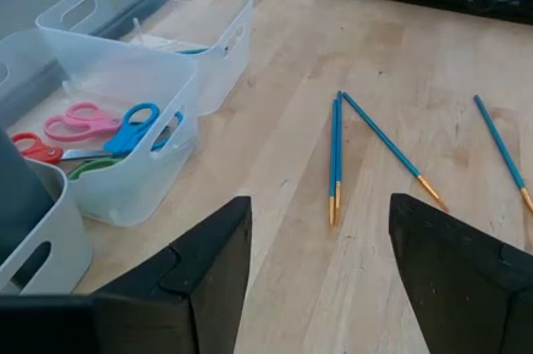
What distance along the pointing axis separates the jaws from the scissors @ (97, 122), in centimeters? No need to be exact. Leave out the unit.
27
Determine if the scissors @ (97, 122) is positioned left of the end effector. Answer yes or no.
yes
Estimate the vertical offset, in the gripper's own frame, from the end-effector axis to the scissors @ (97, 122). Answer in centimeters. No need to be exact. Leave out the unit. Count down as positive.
6
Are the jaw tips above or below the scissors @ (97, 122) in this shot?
below
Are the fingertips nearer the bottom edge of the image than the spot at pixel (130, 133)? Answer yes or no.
yes
